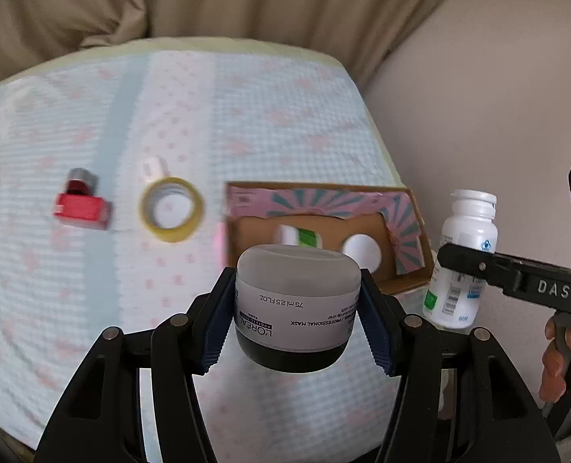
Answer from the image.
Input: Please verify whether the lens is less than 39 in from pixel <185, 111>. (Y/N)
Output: Y
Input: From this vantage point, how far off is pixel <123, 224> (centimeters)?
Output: About 33.8 cm.
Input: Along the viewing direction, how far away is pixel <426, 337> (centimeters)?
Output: Looks like 6.4 cm.
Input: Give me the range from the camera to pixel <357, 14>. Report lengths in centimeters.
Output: It's roughly 54.2 cm from the lens.
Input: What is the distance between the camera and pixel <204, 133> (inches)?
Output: Around 16.8 in.
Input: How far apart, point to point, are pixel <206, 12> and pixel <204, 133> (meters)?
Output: Somewhere around 0.480 m.
